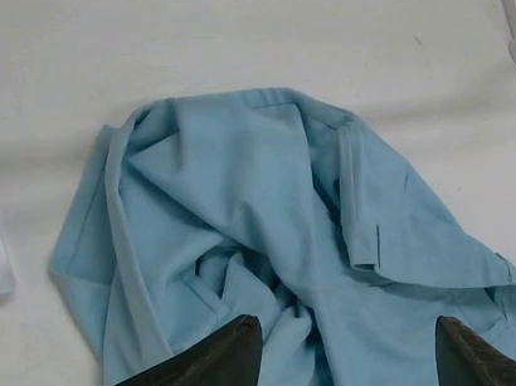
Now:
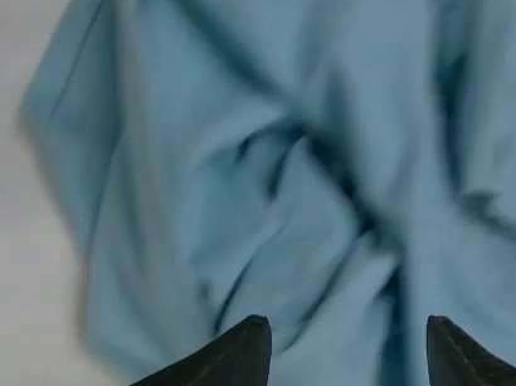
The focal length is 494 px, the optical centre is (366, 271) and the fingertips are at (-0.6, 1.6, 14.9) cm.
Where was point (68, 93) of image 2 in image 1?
[78, 253]
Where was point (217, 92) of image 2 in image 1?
[175, 233]
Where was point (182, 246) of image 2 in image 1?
[162, 333]
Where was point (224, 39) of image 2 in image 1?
[175, 201]
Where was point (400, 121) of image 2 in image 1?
[297, 229]
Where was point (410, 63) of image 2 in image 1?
[298, 192]
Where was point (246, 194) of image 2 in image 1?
[202, 295]
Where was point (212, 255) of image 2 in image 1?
[183, 336]
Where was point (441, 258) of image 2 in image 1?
[345, 314]
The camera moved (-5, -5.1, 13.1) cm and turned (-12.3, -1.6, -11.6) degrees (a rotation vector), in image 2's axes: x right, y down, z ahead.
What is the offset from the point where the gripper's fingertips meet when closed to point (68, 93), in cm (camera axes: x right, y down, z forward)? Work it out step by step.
In image 1: (78, 253)
Lens distortion: small
Without the rotation = (78, 253) rotated by (12.3, 1.6, 11.6) degrees = (105, 87)
Disparity in x = 105 - 68 = 37 px
Pixels from centre = 105 - 366 = -261 px
Depth = (focal length * move right - pixels from centre * move ahead) / disparity = (494 * (-5) - (-261) * 13.1) / 37 = (-2470 - (-3419.1)) / 37 = 949.1 / 37 = 25.7 cm
Right of the camera ≈ -15.7 cm
Down from the camera ≈ -9.4 cm
Offset = (right, down, depth) - fingertips = (-15.7, -9.4, 25.7) - (-0.6, 1.6, 14.9) = (-15.1, -11.0, 10.8) cm
Between the fingers? no
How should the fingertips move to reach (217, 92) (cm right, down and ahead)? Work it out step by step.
In image 1: (175, 233)
Lens distortion: small, but the shift is too small to rely on once the turn is undone
Depth by eye ≈ 26.9 cm
Right of the camera = (x - centre x) * depth / focal length = (217 - 366) * 26.9 / 494 = -8.1 cm
Down from the camera = (y - centre y) * depth / focal length = (92 - 271) * 26.9 / 494 = -9.7 cm
Offset = (right, down, depth) - fingertips = (-8.1, -9.7, 26.9) - (-0.6, 1.6, 14.9) = (-7.5, -11.3, 12.0) cm
Between the fingers? no
